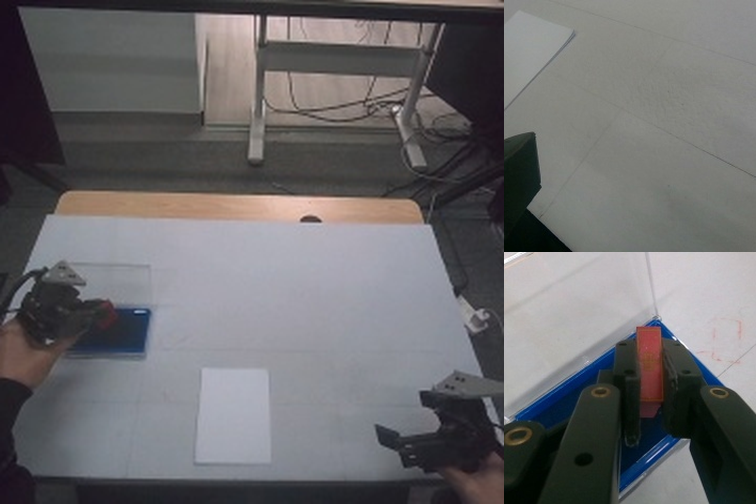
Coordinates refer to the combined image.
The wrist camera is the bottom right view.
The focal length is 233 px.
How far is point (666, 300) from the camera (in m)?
0.213
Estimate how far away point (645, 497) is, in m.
0.155
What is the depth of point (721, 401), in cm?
7.6
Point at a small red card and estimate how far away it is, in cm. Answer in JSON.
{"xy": [650, 361], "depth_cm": 10.9}
